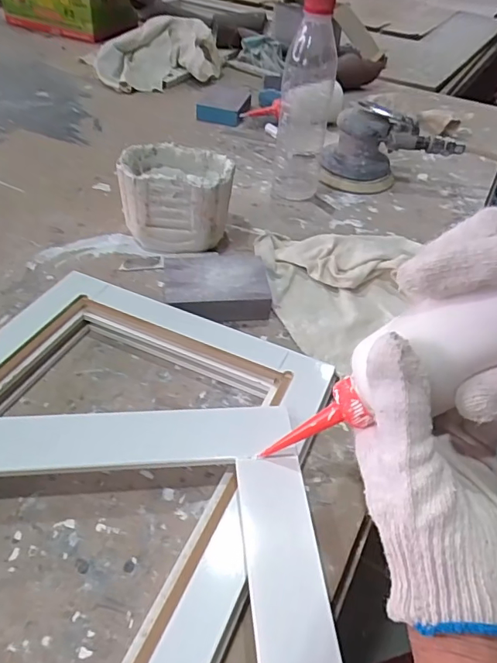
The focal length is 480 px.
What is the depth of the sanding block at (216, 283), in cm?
46.8
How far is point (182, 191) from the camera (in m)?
0.48
